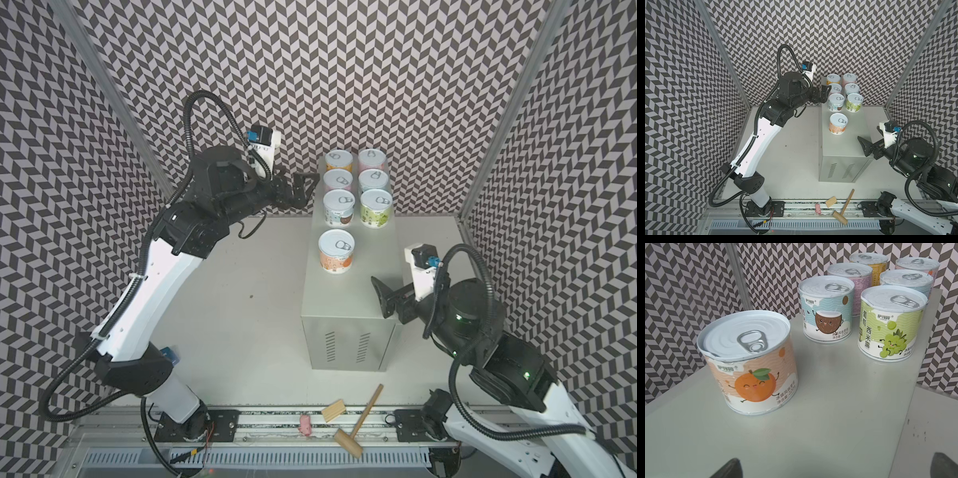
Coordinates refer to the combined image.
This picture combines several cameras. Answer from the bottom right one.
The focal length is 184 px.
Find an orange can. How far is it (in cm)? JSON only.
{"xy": [748, 361], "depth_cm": 13.7}
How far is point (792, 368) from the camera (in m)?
0.176
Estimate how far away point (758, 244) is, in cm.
68.3
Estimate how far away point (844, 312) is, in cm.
24.1
